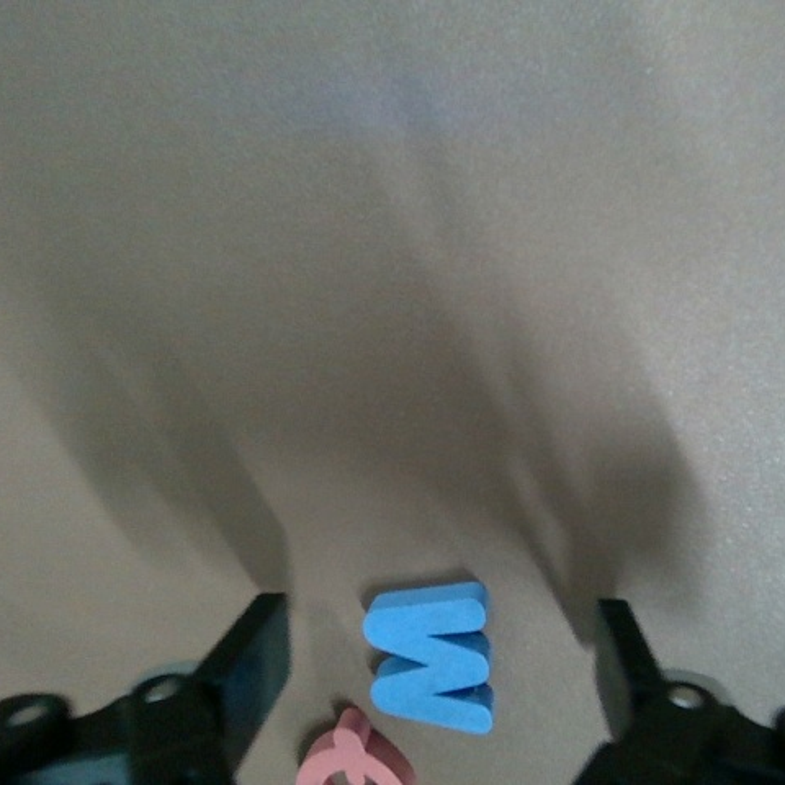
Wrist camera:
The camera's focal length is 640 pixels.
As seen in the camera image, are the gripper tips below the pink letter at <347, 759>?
No.

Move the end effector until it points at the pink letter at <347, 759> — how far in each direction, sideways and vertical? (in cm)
That's 2.5 centimetres left and 3.3 centimetres down.

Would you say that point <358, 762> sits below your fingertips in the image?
Yes.

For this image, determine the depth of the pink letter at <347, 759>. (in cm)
Roughly 16.6 centimetres from the viewpoint.

